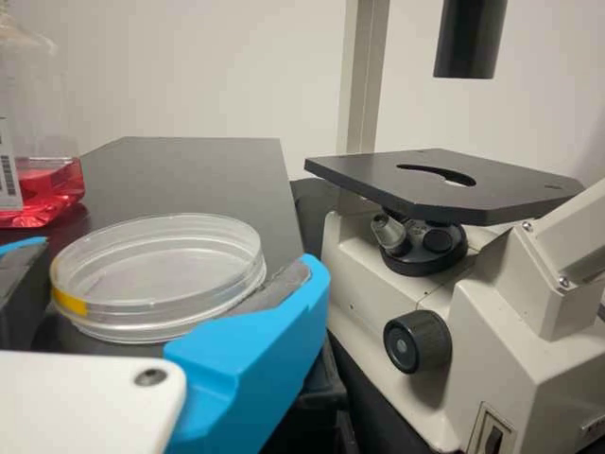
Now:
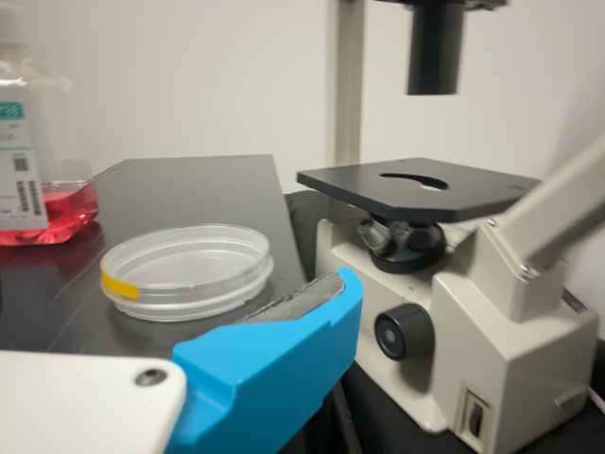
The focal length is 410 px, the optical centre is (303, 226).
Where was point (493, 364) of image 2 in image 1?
[519, 386]
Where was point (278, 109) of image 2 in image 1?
[287, 92]
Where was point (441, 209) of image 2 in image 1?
[469, 208]
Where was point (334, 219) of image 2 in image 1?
[343, 212]
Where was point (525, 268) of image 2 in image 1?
[561, 279]
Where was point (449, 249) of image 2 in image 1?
[471, 251]
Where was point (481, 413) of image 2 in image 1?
[501, 438]
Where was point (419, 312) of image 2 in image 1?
[435, 321]
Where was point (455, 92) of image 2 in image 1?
[490, 77]
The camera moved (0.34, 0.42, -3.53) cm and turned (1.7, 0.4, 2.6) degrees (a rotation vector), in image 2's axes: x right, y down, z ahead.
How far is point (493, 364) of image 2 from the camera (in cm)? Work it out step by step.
In image 1: (519, 386)
Lens distortion: small
Corrected for the turn = (519, 386) rotated by (-1.7, -0.4, -2.6) degrees = (525, 390)
Parallax in x = 525 - 493 = 32 px
Pixels from centre = 525 - 303 = 222 px
Depth = (focal length × move right - pixels from centre × move ahead) / parallax = (410 × 0.34 - 222 × (-3.53)) / 32 = (139.4 - (-783.66)) / 32 = 923.06 / 32 = 28.8 cm
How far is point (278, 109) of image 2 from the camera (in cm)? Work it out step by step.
In image 1: (287, 92)
Lens distortion: small
Corrected for the turn = (287, 92) rotated by (-1.7, -0.4, -2.6) degrees = (279, 106)
Parallax in y = 106 - 109 = -3 px, too small to triangulate
Depth by eye ≈ 108.1 cm
